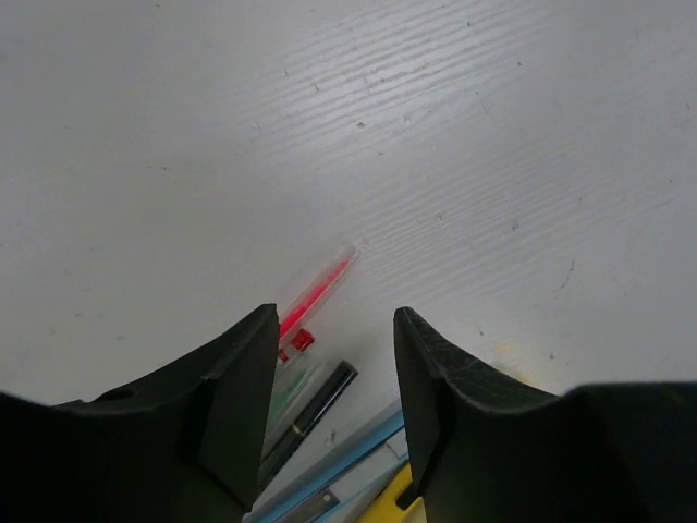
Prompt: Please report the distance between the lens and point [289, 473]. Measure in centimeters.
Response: 19.6 centimeters

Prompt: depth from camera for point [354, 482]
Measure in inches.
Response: 7.8 inches

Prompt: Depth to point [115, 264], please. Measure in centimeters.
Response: 18.6 centimeters

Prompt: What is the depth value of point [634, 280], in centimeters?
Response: 19.8 centimeters

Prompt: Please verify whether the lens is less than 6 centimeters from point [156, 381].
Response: no

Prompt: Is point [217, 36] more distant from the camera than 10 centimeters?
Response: yes

